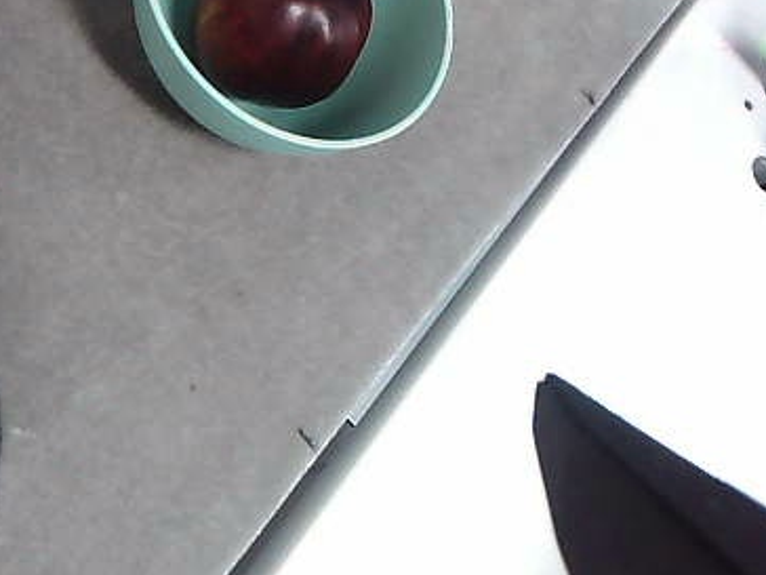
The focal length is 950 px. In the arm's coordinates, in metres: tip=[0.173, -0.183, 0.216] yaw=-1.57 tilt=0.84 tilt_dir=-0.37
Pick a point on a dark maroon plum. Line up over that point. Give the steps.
Dark maroon plum: pixel (285, 7)
Where the gripper would land: (33, 513)
Gap right in the image ≈ 0.057 m
Gap up in the image ≈ 0.154 m
Image right, in the arm's axes = (cos(yaw), sin(yaw)) = (cos(-1.57), sin(-1.57)) = (0.001, -1.000)
Image up, in the arm's axes = (-sin(yaw), cos(yaw)) = (1.000, 0.001)
Move = gap right * image right + gap up * image up = 0.057 * (0.001, -1.000) + 0.154 * (1.000, 0.001) = (0.154, -0.057) m
Goal = tip + move = (0.173, -0.183) + (0.154, -0.057) = (0.327, -0.240) m
Length of the move = sqrt(0.154^2 + (-0.057)^2) = 0.164 m
Lined up before the move (within 0.02 m)? 0.164 >= 0.02, so no
